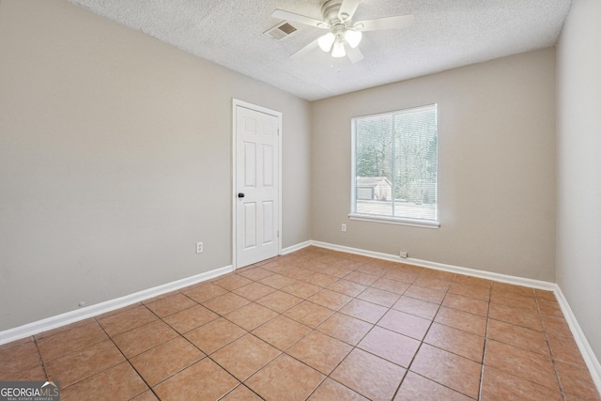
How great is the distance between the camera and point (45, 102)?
77.4 inches

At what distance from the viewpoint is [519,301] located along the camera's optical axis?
246 cm

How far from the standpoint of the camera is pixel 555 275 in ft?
8.80

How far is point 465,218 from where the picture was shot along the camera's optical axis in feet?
10.4

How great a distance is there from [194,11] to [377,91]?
265cm

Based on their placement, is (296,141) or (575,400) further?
(296,141)

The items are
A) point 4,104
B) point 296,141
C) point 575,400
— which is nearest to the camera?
point 575,400

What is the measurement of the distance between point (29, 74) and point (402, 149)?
3924 millimetres

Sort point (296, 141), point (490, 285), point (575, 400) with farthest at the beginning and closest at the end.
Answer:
point (296, 141) > point (490, 285) > point (575, 400)

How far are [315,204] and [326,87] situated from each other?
1.94 metres

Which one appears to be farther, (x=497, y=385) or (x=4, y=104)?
(x=4, y=104)

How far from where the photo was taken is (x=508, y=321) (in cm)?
212

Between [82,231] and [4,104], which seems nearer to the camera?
[4,104]

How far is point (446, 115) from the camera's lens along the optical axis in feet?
10.6

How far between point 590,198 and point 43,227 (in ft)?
13.0

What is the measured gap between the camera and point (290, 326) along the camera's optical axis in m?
2.07

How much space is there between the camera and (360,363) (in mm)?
1636

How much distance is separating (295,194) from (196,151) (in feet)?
6.13

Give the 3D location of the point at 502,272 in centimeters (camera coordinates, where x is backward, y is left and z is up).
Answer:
(-294, -235, -84)

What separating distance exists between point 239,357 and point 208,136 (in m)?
2.37

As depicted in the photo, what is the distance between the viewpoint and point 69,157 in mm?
2082

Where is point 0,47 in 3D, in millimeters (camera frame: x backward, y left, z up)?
(-1785, 2111, 1077)

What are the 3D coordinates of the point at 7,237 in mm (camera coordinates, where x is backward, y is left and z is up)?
(-1831, 2118, -264)
